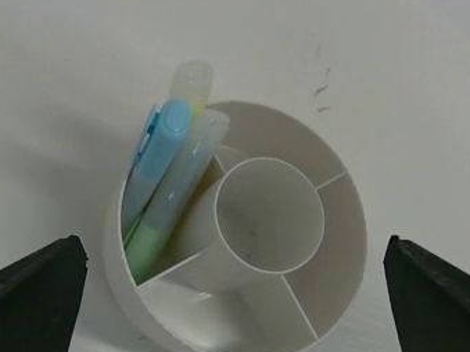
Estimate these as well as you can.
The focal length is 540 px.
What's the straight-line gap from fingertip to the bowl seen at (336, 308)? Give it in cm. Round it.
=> ~18 cm
